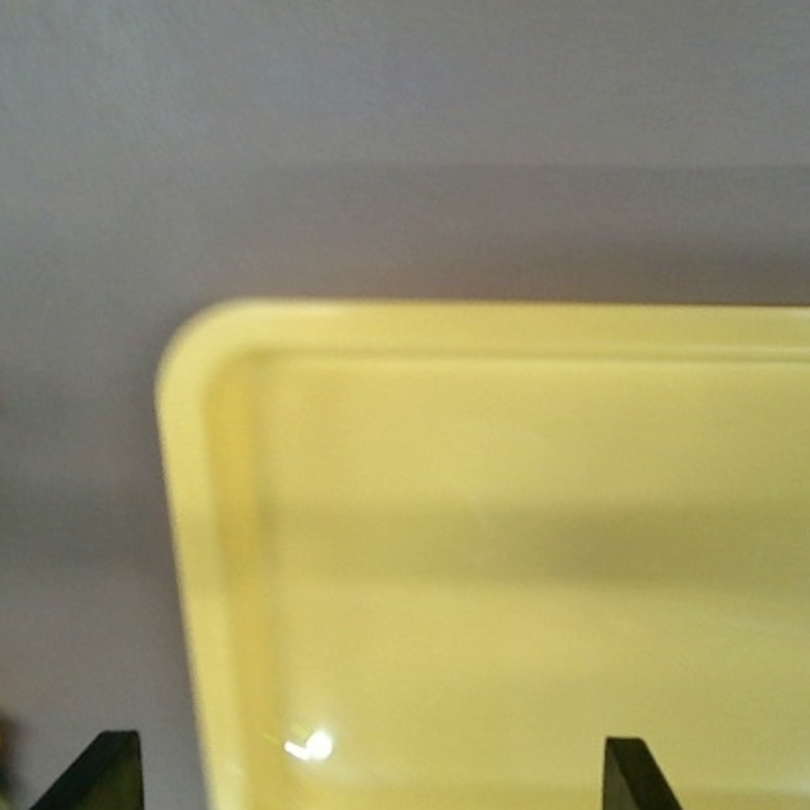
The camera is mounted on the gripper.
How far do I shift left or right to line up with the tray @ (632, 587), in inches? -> About 3.6 inches right.
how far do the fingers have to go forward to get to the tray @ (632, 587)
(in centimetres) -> 14.5 centimetres more.
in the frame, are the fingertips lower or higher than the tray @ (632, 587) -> In the frame, the fingertips appear lower than the tray @ (632, 587).
